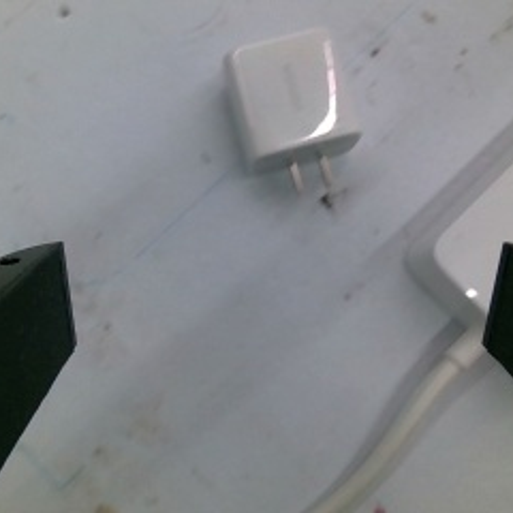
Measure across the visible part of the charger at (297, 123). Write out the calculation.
Physical size: about 4.8 cm
Edge pixels: (240, 138), (354, 109)
Size in the image = sqrt((354 - 240)^2 + (138 - 109)^2) = 118 px
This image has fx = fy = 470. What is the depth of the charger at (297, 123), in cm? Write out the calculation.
Distance from the camera = focal length * physical size / size in the image = 470 * 4.8 / 118 = 19.1 cm
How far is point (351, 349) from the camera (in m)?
0.199
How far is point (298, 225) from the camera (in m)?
0.207
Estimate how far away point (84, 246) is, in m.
0.207
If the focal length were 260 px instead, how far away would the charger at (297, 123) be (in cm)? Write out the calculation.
Distance from the camera = focal length * physical size / size in the image = 260 * 4.8 / 118 = 10.6 cm
